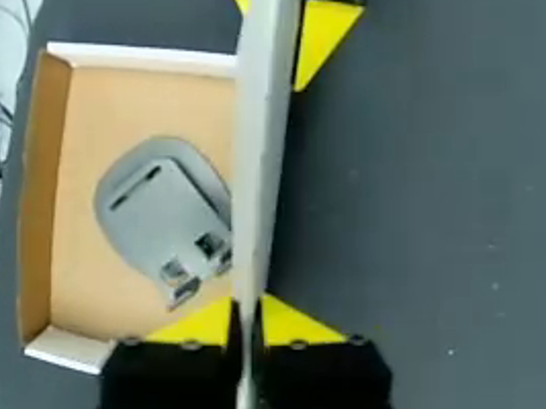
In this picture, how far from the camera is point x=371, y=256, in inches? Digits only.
11.0
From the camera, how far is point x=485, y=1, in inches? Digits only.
10.3
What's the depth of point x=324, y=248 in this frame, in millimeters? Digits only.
277
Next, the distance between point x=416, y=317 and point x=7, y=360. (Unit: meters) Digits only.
0.312
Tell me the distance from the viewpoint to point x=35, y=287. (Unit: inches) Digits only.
10.0
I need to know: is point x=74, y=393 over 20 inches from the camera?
no
